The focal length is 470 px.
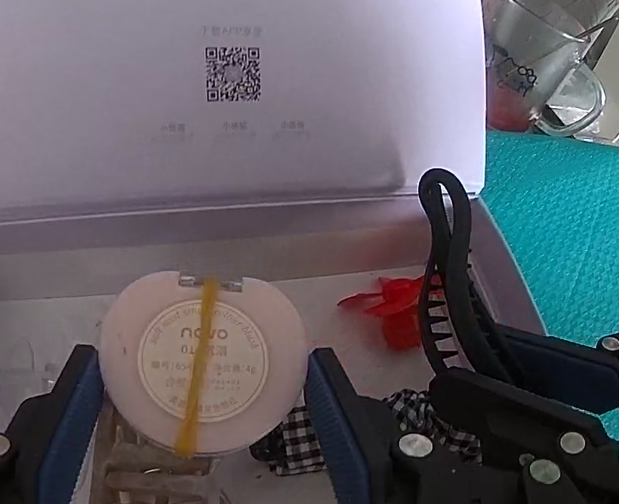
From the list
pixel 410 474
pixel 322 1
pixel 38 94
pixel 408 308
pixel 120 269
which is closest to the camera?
pixel 410 474

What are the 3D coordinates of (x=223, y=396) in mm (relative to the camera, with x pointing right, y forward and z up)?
(-19, 106, -35)

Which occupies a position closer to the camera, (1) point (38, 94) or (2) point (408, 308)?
(1) point (38, 94)

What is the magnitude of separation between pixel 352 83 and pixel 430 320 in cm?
8.5

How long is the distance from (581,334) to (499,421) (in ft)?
0.55

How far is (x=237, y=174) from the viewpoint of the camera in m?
0.15

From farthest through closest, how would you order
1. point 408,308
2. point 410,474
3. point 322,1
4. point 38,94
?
point 408,308, point 322,1, point 38,94, point 410,474

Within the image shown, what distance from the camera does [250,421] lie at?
0.348 ft

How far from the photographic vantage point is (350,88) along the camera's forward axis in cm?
15.8

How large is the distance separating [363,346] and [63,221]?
0.432ft

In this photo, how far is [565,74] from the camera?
0.930ft

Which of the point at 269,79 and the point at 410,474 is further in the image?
the point at 269,79

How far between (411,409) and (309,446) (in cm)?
3.9

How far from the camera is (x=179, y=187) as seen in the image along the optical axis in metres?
0.15

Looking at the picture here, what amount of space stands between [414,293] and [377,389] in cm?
4.2

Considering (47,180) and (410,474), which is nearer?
(410,474)

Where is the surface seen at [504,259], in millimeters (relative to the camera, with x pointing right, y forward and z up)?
(82, 181, -4)

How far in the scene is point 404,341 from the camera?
193 mm

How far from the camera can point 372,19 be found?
154 millimetres

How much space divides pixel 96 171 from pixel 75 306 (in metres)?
0.07

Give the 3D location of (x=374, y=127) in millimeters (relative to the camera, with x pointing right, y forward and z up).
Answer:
(25, 166, 45)

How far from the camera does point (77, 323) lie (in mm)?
169

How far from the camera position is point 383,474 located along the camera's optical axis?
3.01 inches
